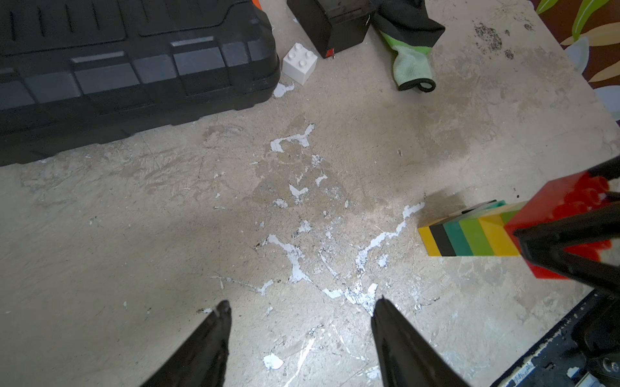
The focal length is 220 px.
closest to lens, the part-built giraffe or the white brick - the part-built giraffe
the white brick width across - 3.6 cm
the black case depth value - 16.0 cm
